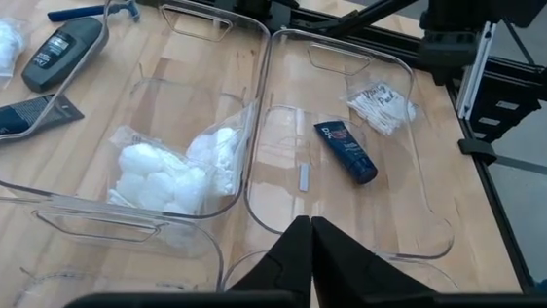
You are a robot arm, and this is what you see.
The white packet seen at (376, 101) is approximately 86 millimetres in width.
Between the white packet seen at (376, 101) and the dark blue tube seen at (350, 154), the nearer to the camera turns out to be the dark blue tube.
